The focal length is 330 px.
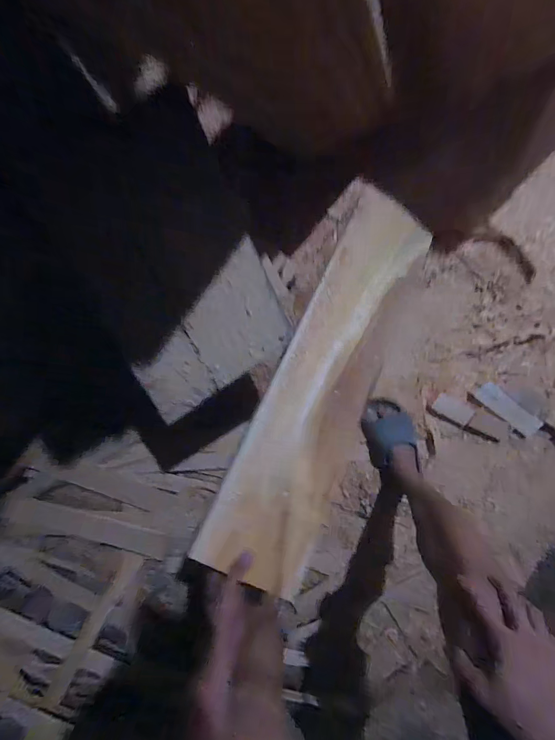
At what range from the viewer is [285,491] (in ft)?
1.80

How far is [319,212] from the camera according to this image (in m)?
0.74

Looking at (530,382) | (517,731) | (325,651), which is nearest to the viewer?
(517,731)

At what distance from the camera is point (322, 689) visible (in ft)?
3.86

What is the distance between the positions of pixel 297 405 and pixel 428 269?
465 millimetres

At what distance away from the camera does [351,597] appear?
1.26m

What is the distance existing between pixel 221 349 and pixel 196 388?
0.08 meters

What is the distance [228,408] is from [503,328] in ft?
2.28

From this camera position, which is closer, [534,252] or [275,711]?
[275,711]

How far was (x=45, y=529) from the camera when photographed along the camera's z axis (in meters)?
0.88

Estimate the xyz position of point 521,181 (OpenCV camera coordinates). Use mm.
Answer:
(552, -426, 758)

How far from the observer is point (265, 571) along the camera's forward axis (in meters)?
0.53

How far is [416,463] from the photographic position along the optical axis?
864mm

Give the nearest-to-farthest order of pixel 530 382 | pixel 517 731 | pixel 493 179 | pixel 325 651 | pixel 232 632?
pixel 517 731 < pixel 232 632 < pixel 493 179 < pixel 530 382 < pixel 325 651

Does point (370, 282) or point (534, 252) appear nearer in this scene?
point (370, 282)

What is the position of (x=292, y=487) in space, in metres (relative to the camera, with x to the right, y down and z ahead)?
(0.026, 0.194, 0.552)

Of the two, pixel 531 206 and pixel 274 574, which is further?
pixel 531 206

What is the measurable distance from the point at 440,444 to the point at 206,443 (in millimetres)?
610

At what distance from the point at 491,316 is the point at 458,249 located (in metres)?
0.18

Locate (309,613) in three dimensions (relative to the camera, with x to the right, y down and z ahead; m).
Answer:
(0.093, 0.712, 0.977)

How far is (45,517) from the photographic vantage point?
0.87 m

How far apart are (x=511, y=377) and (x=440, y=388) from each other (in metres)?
0.17

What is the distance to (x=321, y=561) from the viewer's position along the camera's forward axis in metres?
0.98
